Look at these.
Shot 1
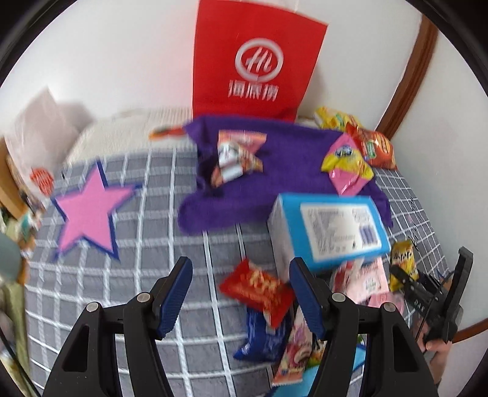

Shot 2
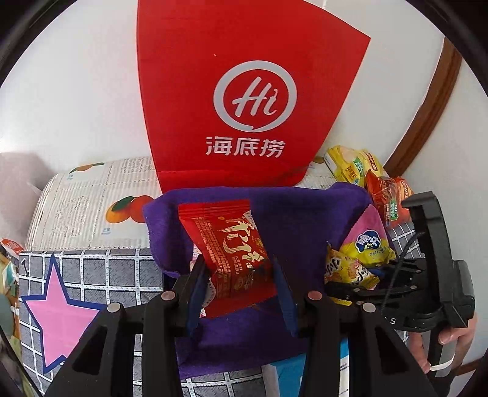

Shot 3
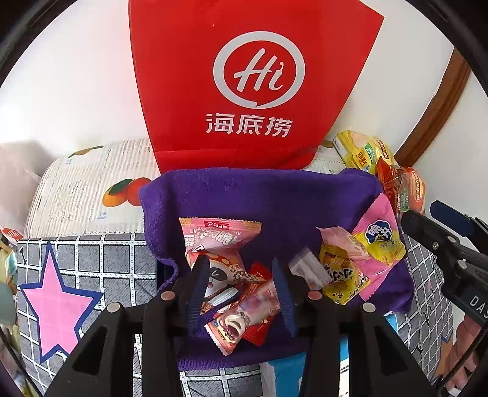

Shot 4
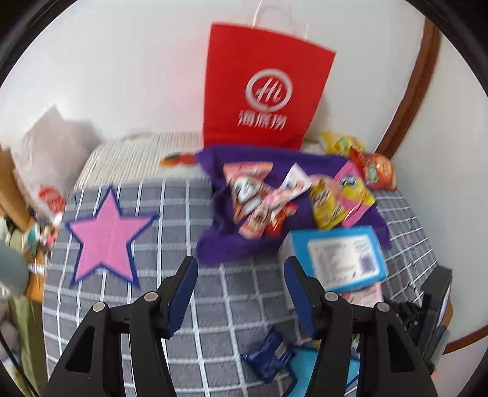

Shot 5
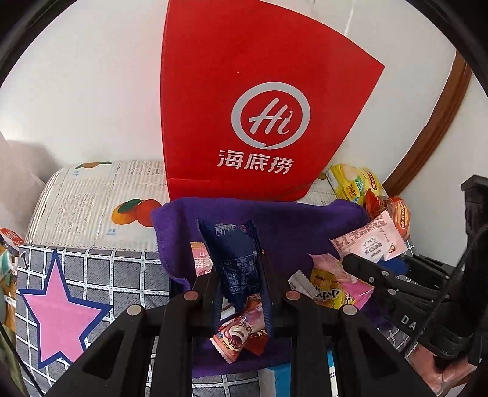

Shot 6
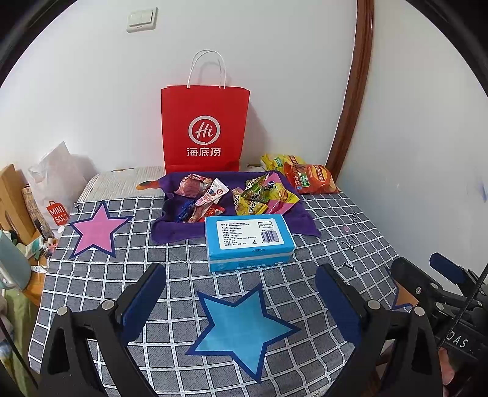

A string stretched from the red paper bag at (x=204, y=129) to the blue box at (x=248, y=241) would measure 32cm.
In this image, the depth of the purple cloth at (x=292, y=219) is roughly 41cm.
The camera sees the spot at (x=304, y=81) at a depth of 53cm.
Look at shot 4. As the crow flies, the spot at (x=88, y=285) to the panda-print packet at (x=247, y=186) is 28cm.
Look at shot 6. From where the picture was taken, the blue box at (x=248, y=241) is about 32cm away.
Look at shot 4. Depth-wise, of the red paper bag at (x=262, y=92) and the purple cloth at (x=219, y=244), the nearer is the purple cloth.
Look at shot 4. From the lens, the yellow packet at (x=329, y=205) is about 29cm away.
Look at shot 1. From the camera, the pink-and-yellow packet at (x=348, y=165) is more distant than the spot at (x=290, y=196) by 8cm.
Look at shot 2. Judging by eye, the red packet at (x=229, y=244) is 11cm from the camera.
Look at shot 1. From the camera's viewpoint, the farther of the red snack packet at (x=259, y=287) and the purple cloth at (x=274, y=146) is the purple cloth.
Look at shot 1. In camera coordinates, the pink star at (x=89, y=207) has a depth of 21cm.
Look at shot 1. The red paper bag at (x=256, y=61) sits 25cm from the camera.
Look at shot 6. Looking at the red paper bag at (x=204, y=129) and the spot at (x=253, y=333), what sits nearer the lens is the spot at (x=253, y=333).
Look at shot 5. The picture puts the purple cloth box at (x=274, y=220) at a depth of 27cm.
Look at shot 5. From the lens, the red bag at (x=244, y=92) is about 15cm away.
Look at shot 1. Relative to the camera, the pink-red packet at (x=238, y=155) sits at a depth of 25cm.
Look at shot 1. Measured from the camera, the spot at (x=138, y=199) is 24cm away.
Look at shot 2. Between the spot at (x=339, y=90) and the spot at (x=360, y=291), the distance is 22cm.
